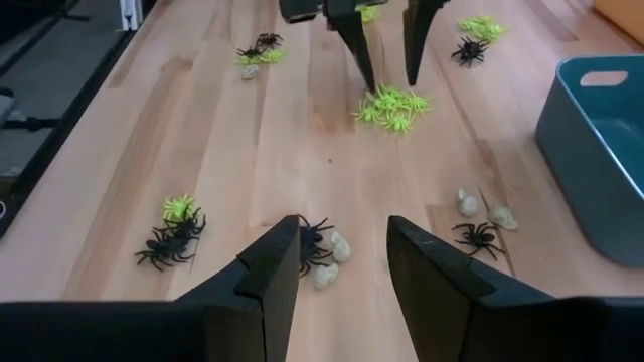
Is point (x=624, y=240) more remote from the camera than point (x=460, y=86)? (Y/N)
N.

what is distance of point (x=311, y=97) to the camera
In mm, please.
326

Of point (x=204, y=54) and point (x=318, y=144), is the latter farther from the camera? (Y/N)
N.

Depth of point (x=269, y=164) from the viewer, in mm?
274

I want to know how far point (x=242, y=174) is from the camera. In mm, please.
269

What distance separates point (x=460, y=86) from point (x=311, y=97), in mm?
149

